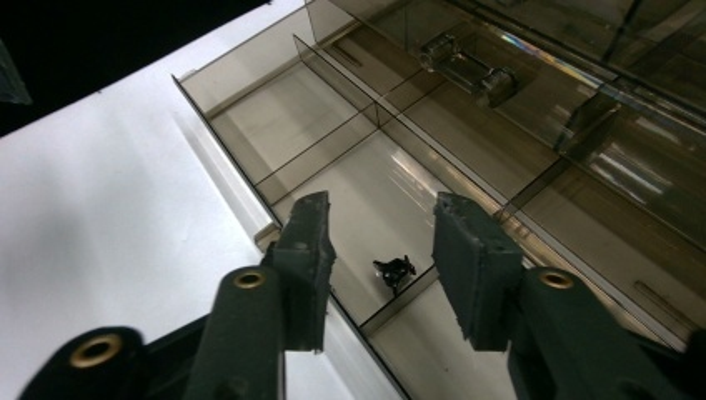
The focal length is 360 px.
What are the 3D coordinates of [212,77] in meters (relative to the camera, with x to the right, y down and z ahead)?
(-0.072, -0.063, 0.186)

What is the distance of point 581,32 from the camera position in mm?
85

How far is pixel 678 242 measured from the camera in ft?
0.418

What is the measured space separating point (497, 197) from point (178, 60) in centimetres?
21.3

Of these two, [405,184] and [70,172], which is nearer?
[405,184]

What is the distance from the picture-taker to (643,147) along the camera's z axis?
0.088 meters

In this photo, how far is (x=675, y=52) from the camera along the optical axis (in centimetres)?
7.2

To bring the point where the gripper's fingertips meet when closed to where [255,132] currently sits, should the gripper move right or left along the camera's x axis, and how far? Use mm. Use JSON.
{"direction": "left", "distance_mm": 60}

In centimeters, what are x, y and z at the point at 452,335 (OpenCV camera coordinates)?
(3.5, 4.7, 12.5)

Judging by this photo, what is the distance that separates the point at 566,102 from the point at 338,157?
0.099 m

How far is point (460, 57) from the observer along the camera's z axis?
12.1cm

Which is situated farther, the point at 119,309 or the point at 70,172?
the point at 70,172

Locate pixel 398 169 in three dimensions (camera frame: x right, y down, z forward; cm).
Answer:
(2.1, -1.4, 16.4)

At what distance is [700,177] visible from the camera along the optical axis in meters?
0.081

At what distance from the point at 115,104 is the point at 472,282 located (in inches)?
9.50

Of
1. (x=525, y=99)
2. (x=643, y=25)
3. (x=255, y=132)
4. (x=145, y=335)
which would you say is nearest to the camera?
(x=643, y=25)

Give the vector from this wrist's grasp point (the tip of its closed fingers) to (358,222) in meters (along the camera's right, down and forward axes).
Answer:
(-0.006, 0.003, 0.041)

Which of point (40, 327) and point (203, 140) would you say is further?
point (203, 140)

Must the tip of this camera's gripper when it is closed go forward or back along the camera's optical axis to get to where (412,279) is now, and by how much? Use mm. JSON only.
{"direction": "forward", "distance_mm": 23}

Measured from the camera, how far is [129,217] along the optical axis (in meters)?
0.175

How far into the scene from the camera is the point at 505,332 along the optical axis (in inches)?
2.58

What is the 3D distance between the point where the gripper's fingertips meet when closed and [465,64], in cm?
5.9

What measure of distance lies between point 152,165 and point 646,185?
207mm

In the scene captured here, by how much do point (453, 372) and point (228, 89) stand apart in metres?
0.174

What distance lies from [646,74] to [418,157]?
0.094m

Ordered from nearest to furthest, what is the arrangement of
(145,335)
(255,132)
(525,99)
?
(525,99), (145,335), (255,132)

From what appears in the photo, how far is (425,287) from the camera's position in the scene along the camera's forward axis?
131 mm
